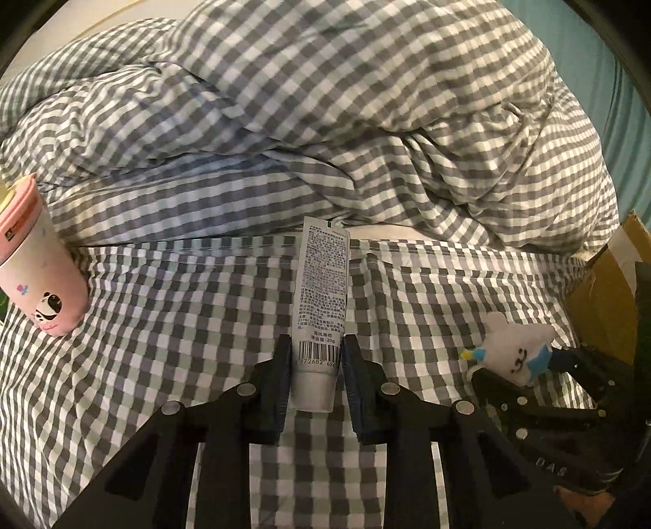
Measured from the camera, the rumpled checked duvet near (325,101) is 5.7 in away.
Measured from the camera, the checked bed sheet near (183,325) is 6.2 in away.
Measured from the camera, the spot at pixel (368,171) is 8.2 in away.
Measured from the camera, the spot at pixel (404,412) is 2.5 in away.
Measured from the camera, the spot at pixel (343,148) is 7.6 in away.
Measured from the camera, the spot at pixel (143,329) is 6.0 in away.
